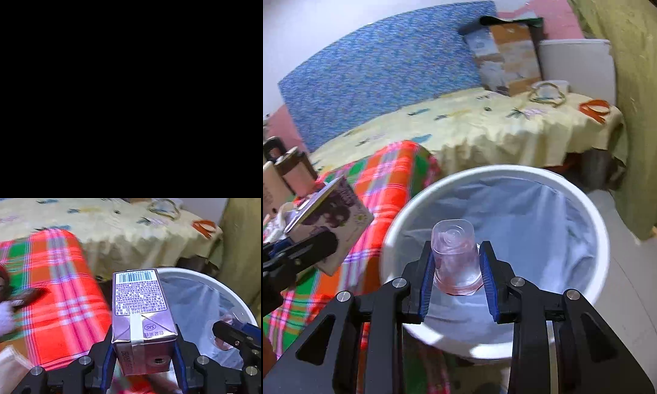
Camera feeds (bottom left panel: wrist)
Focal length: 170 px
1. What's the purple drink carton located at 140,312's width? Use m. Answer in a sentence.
The real width of the purple drink carton located at 140,312 is roughly 0.035 metres.
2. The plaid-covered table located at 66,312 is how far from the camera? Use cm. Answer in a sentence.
The plaid-covered table located at 66,312 is at a depth of 19.9 centimetres.
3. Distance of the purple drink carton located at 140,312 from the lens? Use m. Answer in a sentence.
The purple drink carton located at 140,312 sits 0.098 metres from the camera.
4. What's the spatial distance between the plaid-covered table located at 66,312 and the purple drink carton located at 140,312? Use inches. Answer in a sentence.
Between the plaid-covered table located at 66,312 and the purple drink carton located at 140,312, the distance is 5.6 inches.
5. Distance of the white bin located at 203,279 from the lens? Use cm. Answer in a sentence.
The distance from the camera to the white bin located at 203,279 is 33.2 centimetres.
